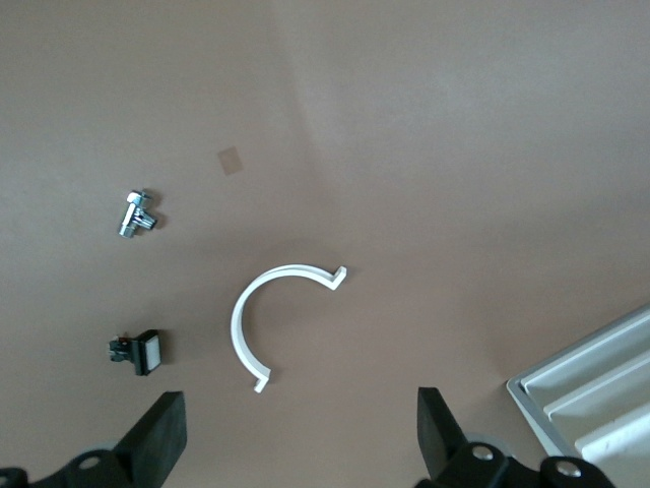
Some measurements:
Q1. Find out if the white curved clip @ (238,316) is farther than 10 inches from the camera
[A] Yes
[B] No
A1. [A] Yes

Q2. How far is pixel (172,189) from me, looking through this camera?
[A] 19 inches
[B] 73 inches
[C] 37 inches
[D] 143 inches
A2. [A] 19 inches

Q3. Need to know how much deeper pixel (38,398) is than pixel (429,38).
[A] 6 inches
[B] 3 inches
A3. [B] 3 inches

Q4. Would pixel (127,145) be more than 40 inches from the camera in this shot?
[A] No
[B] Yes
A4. [A] No

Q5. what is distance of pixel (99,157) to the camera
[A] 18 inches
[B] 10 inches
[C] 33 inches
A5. [A] 18 inches

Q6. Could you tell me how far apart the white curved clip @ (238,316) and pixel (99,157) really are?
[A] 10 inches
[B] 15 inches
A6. [A] 10 inches

